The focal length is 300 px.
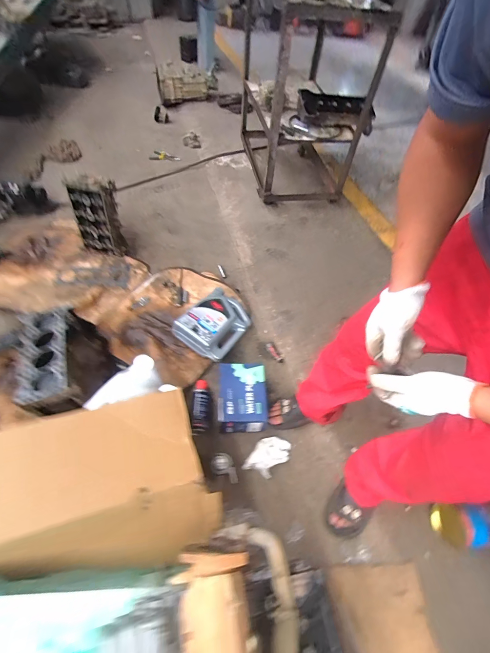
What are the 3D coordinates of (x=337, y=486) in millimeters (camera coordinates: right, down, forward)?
(294, 509, 963)

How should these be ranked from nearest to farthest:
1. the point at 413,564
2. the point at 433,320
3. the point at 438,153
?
1. the point at 438,153
2. the point at 433,320
3. the point at 413,564

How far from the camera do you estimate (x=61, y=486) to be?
656mm

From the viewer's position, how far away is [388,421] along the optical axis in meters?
1.047

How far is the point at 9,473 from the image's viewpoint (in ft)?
2.139

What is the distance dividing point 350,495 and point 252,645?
45.7 cm

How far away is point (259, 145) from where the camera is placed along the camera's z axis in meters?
2.151

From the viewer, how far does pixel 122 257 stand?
150.9cm

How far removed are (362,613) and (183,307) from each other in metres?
1.151

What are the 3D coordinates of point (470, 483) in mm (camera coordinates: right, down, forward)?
(390, 272, 524)

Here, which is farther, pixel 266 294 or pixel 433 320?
pixel 266 294

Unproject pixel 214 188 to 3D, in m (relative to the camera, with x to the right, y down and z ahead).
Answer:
(-0.190, -0.862, 1.890)

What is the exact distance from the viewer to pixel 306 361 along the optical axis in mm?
1218

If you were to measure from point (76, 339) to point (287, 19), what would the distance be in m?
1.345

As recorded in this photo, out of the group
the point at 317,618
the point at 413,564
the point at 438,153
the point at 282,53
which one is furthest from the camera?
the point at 282,53

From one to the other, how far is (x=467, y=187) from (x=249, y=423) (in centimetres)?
84.1

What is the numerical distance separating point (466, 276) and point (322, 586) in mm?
683

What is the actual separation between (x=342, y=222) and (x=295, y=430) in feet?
4.250

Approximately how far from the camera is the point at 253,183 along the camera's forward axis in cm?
192.7

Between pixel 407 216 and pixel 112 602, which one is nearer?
pixel 407 216

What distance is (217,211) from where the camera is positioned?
177.1cm

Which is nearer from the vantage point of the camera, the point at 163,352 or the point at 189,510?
the point at 189,510

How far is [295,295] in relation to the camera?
1.414 m
